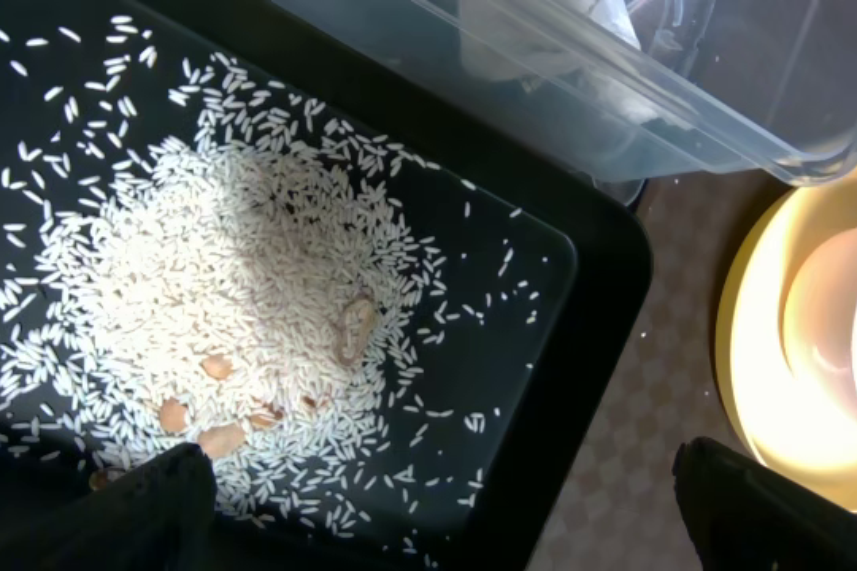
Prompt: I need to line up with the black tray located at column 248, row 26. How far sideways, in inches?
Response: left 2.7 in

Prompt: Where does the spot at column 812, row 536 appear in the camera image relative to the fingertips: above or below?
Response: below

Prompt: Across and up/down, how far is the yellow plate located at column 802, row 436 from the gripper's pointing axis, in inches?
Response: right 7.8 in / down 4.8 in

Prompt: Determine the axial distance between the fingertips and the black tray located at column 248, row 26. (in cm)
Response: about 13.2 cm

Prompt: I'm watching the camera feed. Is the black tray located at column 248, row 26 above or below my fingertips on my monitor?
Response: above

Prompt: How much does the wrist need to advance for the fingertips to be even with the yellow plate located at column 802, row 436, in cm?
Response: about 14.3 cm

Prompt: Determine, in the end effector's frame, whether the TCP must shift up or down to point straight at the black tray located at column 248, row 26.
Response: up

